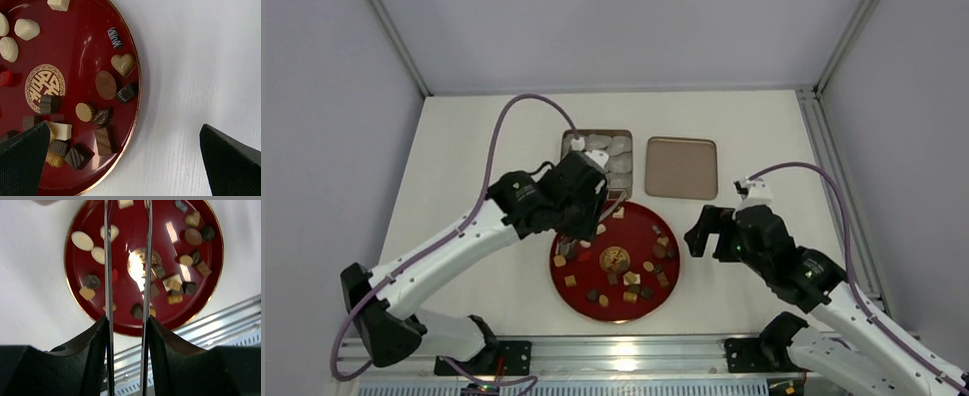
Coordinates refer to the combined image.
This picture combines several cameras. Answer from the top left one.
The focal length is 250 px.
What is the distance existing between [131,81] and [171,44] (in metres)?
0.06

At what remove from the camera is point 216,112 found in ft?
0.89

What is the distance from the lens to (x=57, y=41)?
344 millimetres

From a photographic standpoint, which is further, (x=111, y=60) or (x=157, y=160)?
(x=111, y=60)

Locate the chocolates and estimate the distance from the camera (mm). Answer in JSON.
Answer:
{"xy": [105, 83], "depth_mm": 297}

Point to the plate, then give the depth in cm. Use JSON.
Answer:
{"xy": [70, 30], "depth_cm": 33.7}

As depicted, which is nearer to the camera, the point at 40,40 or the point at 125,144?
the point at 125,144

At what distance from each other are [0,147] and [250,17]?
26.3cm

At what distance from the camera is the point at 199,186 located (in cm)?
27.5

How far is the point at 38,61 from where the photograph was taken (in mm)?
354

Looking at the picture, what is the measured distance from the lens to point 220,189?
118mm

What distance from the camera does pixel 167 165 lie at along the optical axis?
28.8 cm

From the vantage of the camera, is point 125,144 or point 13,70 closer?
point 125,144

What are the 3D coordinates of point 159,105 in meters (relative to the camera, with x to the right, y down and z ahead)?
(0.034, 0.009, 0.293)

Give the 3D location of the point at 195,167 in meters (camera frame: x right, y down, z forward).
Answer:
(0.073, 0.078, 0.277)

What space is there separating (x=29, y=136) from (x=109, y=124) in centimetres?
19.1

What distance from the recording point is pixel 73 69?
333 millimetres

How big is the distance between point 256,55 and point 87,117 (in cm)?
20.1

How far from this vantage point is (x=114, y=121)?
30.8 centimetres
